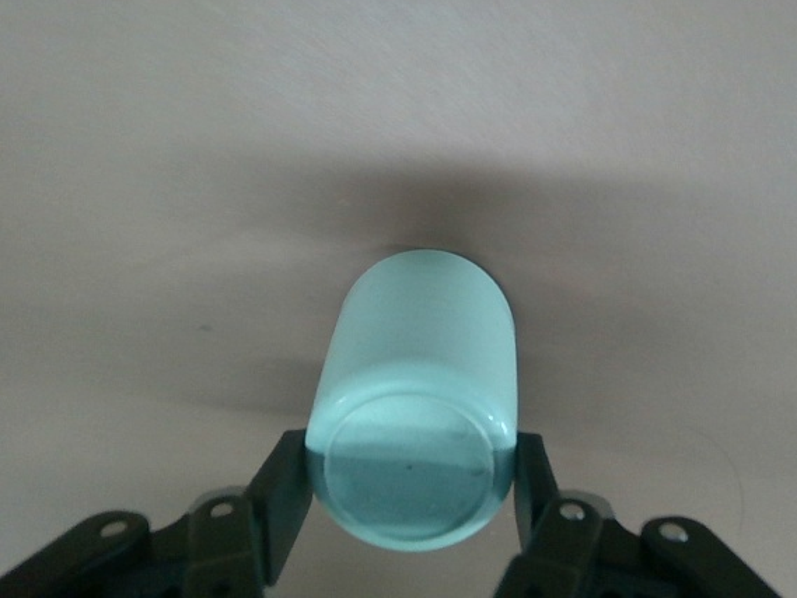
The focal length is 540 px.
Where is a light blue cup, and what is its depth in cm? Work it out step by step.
Location: (412, 426)
Opposite edges: (315, 400), (516, 400)
Size in the image = 516 - 315 = 201 px
True size ≈ 5.3 cm
Depth = focal length · true size / size in the image = 540 · 5.3 / 201 = 14.2 cm
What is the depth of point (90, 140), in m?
0.20
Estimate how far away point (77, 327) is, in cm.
22.3
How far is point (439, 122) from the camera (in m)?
0.20
